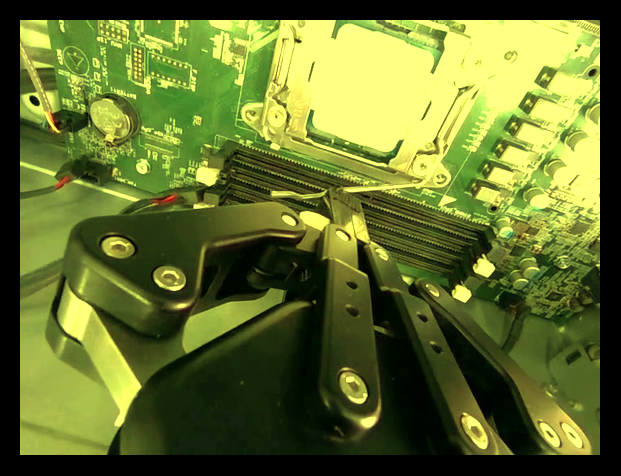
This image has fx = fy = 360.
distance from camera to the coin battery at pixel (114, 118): 172 mm
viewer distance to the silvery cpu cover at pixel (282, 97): 158 mm
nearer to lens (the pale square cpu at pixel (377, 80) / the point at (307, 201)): the pale square cpu at pixel (377, 80)
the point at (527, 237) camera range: 184 mm
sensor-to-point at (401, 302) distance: 97 mm
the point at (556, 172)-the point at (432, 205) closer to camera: the point at (556, 172)
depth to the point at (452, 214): 182 mm
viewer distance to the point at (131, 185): 202 mm
